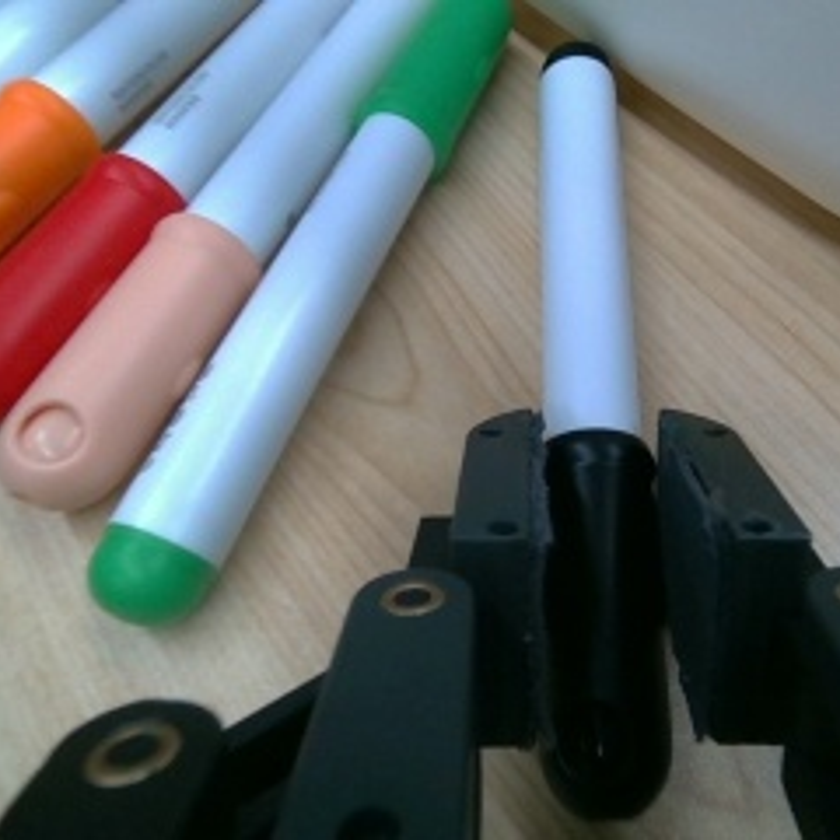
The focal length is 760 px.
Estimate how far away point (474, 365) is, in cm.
12.7
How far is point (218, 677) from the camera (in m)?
0.101
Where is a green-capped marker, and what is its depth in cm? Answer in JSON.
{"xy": [194, 495], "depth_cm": 10.0}
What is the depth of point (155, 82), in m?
0.143
